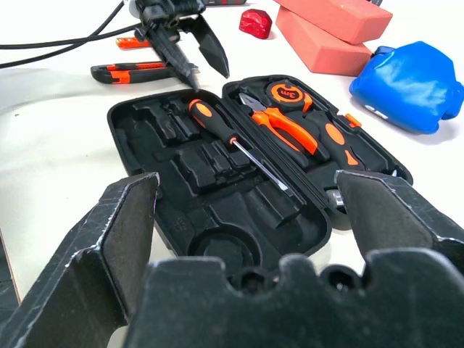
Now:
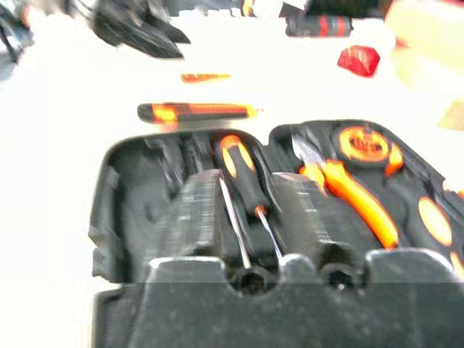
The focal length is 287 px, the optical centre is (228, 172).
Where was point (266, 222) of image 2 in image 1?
[241, 146]
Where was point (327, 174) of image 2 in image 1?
[269, 116]
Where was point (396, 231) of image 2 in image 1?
[316, 143]
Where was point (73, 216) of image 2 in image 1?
[95, 169]
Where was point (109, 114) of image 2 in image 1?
[78, 88]
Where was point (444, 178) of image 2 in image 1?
[338, 110]
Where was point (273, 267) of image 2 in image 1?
[252, 173]
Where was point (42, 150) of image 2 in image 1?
[34, 124]
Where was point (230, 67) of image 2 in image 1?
hidden
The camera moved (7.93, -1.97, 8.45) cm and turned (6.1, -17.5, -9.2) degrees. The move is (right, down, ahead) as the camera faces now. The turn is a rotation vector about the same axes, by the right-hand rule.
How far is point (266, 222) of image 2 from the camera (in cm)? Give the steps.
Same point in image 1: (241, 146)
Lens distortion: small
Without the rotation = (241, 146) rotated by (-6.1, 17.5, 9.2) degrees = (334, 186)
Parallax in x = 334 - 266 = 68 px
Pixels from centre = 334 - 228 = 106 px
Depth = (focal length · move right - pixels from centre · move ahead) / parallax = (287 · 7.93 - 106 · 8.45) / 68 = (2275.91 - 895.7) / 68 = 1380.21 / 68 = 20.3 cm
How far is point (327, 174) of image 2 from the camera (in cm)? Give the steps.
Same point in image 1: (269, 116)
Lens distortion: small
Without the rotation = (269, 116) rotated by (-6.1, 17.5, 9.2) degrees = (371, 159)
Parallax in x = 371 - 327 = 44 px
Pixels from centre = 371 - 228 = 143 px
Depth = (focal length · move right - pixels from centre · move ahead) / parallax = (287 · 7.93 - 143 · 8.45) / 44 = (2275.91 - 1208.35) / 44 = 1067.56 / 44 = 24.3 cm
